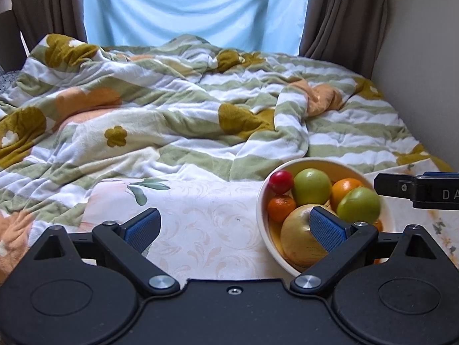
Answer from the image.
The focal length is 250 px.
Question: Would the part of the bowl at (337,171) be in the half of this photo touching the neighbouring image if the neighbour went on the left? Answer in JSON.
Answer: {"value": "no"}

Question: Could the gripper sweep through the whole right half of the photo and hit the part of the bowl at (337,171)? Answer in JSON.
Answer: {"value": "yes"}

